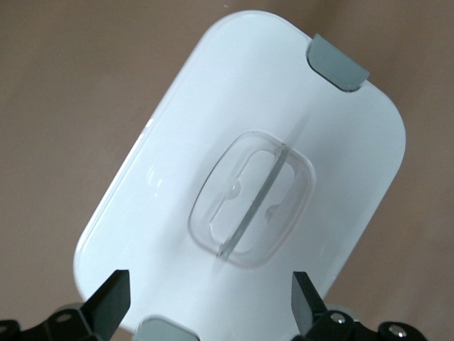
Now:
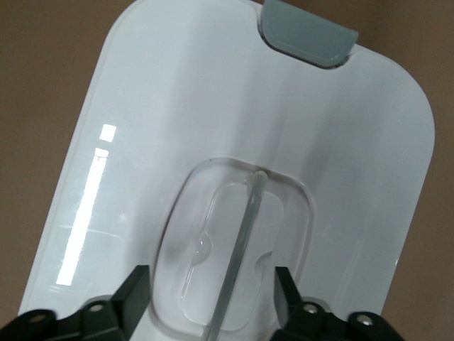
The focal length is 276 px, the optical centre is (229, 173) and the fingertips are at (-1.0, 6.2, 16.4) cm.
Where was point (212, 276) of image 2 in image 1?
[236, 211]
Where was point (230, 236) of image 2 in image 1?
[255, 186]
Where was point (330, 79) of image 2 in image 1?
[344, 99]
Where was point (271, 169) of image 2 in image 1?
[292, 148]
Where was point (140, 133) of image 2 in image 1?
[210, 105]
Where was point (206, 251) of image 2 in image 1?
[236, 193]
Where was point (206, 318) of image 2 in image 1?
[224, 239]
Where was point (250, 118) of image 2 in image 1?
[286, 111]
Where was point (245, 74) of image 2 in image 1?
[290, 82]
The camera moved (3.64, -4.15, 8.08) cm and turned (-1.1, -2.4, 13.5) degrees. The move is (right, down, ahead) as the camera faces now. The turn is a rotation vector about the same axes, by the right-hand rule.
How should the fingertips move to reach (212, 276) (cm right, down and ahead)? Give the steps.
Same point in image 1: (236, 211)
Lens distortion: small
With the camera's turn undone = (236, 211) rotated by (1.1, 2.4, -13.5) degrees = (256, 202)
Disparity in y = 202 − 276 = -74 px
Pixels from centre = 202 − 173 = 29 px
Depth = (focal length × move down − pixels from centre × move ahead) ÷ disparity = (276 × (-4.15) − 29 × 8.08) ÷ (-74) = (-1145.4 − 234.32) ÷ (-74) = -1379.72 ÷ (-74) = 18.6 cm
Right of the camera = (x − centre x) × depth ÷ focal length = (212 − 229) × 18.6 ÷ 276 = -1.1 cm
Down from the camera = (y − centre y) × depth ÷ focal length = (276 − 173) × 18.6 ÷ 276 = 6.9 cm
From the fingertips = (right, down, depth) − fingertips = (-1.1, 6.9, 18.6) − (-1.0, 6.2, 16.4) = (-0.1, 0.7, 2.2) cm
If I closed now, would that point be between the fingertips? no
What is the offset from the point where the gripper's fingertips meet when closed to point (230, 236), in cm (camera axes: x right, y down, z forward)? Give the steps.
Same point in image 1: (255, 186)
Lens distortion: small
With the camera's turn undone = (255, 186) rotated by (1.1, 2.4, -13.5) degrees = (268, 173)
Disparity in y = 173 − 236 = -63 px
Pixels from centre = 173 − 173 = 0 px
Depth = (focal length × move down − pixels from centre × move ahead) ÷ disparity = (276 × (-4.15) − 0 × 8.08) ÷ (-63) = (-1145.4 − 0) ÷ (-63) = -1145.4 ÷ (-63) = 18.2 cm
Right of the camera = (x − centre x) × depth ÷ focal length = (230 − 229) × 18.2 ÷ 276 = 0.1 cm
Down from the camera = (y − centre y) × depth ÷ focal length = (236 − 173) × 18.2 ÷ 276 = 4.2 cm
From the fingertips = (right, down, depth) − fingertips = (0.1, 4.2, 18.2) − (-1.0, 6.2, 16.4) = (1.1, -2.0, 1.8) cm
If I closed now, would that point be between the fingertips? no
